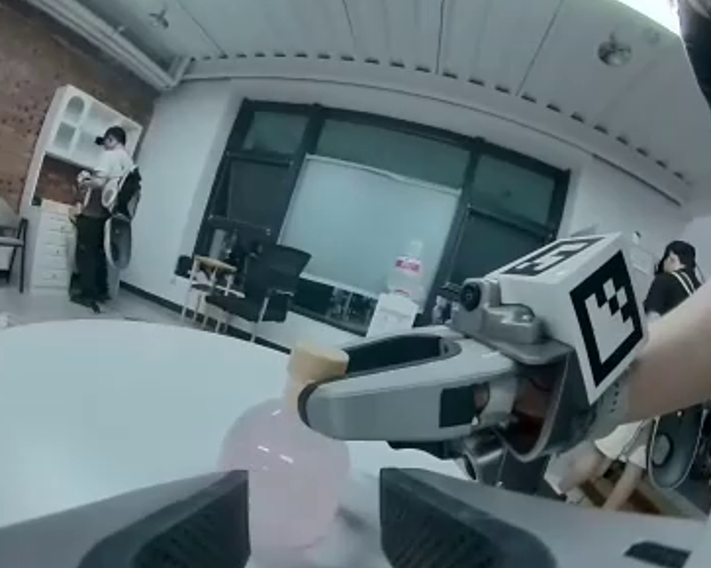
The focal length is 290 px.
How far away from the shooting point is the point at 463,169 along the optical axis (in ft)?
9.259

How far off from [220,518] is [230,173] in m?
3.624

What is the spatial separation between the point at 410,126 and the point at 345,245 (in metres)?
1.390

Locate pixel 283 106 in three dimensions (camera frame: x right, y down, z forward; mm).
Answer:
(-762, -2026, 3086)

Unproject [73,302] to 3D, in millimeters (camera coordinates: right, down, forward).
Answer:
(-2393, 78, 1869)

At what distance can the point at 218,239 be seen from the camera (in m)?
3.154

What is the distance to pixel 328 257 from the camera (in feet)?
9.617

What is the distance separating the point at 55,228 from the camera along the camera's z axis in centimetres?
175.6

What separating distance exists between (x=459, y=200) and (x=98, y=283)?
11.086 ft

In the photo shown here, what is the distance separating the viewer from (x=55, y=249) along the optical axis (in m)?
1.791

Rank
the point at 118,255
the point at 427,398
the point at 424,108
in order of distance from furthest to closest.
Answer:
the point at 424,108
the point at 118,255
the point at 427,398

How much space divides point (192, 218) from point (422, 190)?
235.9 cm

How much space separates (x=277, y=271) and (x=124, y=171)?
1.530 meters

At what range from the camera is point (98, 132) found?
7.162 ft

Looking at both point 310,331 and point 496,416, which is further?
point 310,331

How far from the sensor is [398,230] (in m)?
2.851

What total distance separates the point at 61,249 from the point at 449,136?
12.254 feet

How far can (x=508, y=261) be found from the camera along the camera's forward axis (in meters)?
2.670

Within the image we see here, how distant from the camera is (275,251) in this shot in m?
2.440

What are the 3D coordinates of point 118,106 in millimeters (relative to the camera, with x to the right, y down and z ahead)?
(-2485, -2063, 2443)

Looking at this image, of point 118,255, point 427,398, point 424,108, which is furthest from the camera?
point 424,108

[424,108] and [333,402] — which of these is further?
[424,108]

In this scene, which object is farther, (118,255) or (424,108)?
(424,108)
